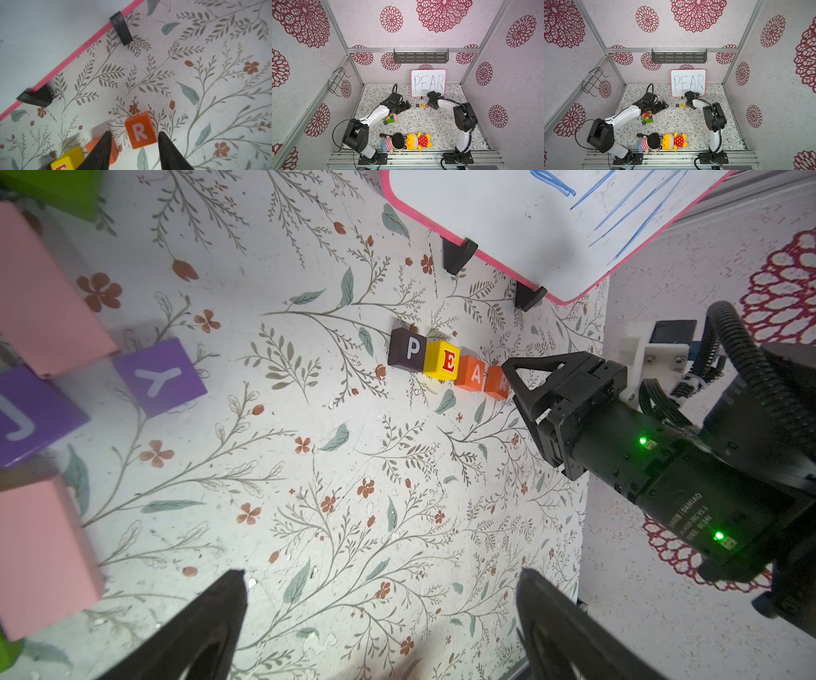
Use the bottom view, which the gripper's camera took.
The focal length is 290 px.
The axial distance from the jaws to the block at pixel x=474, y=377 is 9.0 in.
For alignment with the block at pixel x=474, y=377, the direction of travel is right.
